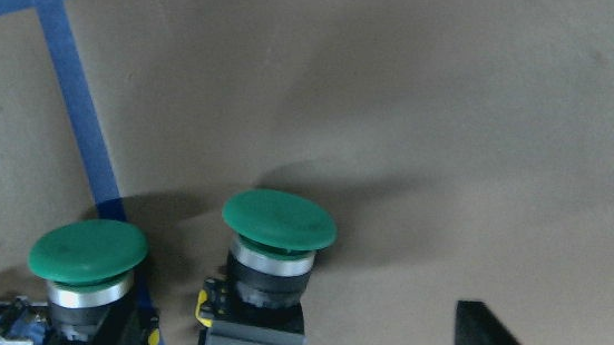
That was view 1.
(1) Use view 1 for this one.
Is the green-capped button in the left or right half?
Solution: left
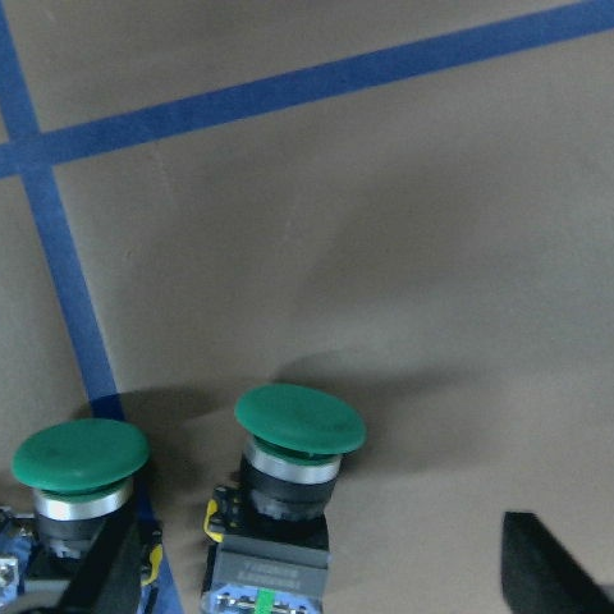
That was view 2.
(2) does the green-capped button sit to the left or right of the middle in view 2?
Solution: left
